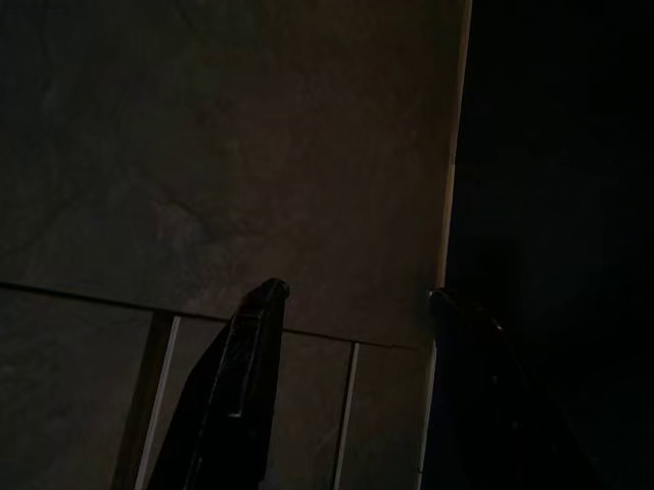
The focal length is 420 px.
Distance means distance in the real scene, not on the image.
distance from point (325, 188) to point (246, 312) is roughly 34.8 centimetres
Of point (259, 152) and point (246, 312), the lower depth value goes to point (246, 312).
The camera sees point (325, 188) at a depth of 42.9 centimetres.
